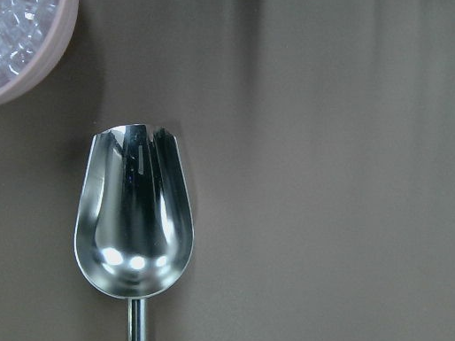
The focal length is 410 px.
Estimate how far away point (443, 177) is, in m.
0.37
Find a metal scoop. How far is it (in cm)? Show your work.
Location: (134, 223)
Edges: (77, 259), (179, 276)
Span in pixels = sqrt((179 - 77)^2 + (276 - 259)^2) = 103 px
True span ≈ 8.3 cm
Distance = focal length * true span / span in pixels = 410 * 8.3 / 103 = 33.0 cm
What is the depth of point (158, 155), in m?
0.35
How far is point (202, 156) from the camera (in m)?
0.37
